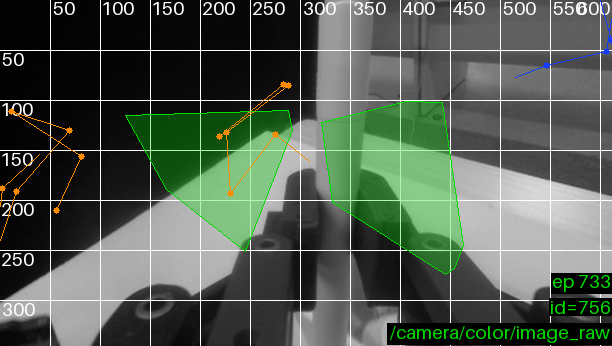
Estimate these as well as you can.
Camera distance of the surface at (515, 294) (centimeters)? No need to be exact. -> approximately 27 centimetres
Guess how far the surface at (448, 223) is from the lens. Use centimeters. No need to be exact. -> approximately 34 centimetres
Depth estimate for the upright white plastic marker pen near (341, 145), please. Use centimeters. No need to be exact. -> approximately 9 centimetres
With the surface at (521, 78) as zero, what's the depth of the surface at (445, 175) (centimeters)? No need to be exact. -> approximately -144 centimetres
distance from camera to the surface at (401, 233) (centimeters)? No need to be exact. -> approximately 7 centimetres
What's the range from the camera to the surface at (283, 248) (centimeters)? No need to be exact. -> approximately 7 centimetres
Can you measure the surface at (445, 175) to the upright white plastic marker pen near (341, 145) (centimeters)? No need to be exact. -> approximately 39 centimetres
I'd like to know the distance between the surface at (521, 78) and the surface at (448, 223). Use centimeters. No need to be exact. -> approximately 202 centimetres
